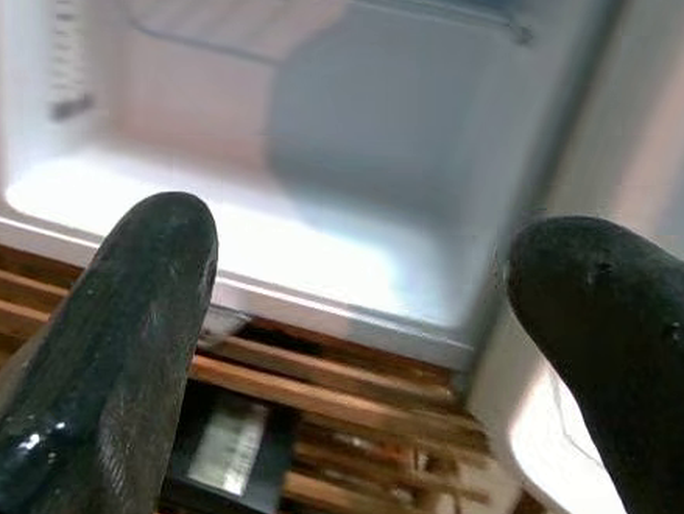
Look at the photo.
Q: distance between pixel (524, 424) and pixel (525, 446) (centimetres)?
1 cm.
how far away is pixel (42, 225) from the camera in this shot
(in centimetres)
45 cm.
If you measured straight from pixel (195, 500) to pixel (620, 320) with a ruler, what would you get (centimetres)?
48 cm.
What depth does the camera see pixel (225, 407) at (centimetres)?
55 cm.
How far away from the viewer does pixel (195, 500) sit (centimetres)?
50 cm.
